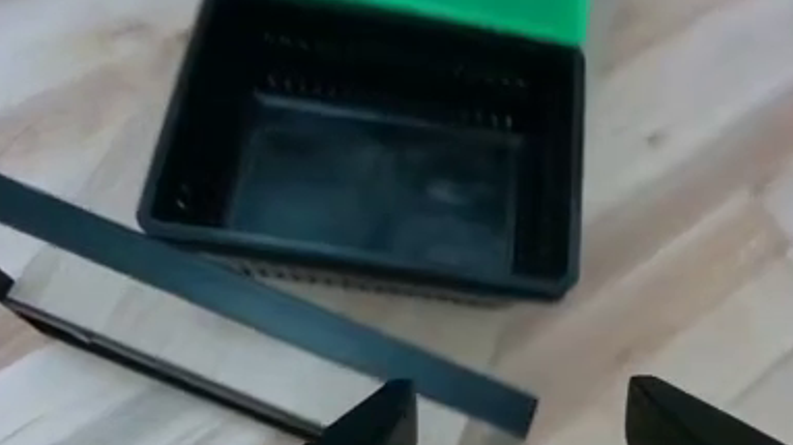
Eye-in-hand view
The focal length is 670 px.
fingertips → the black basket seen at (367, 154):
9.0 in
